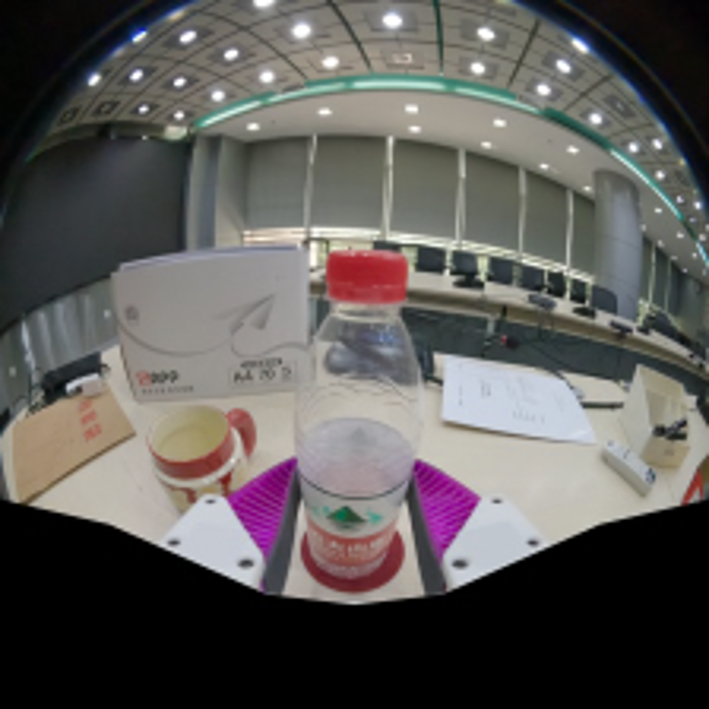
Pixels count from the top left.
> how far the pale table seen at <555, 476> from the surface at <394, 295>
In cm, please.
34.1
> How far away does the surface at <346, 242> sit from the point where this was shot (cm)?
465.9
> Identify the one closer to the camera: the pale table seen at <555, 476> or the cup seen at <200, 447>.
cup
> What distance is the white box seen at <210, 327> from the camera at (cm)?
34.8
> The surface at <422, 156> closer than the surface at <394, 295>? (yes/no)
No.
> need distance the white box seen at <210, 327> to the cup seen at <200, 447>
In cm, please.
21.9
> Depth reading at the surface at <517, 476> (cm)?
26.9
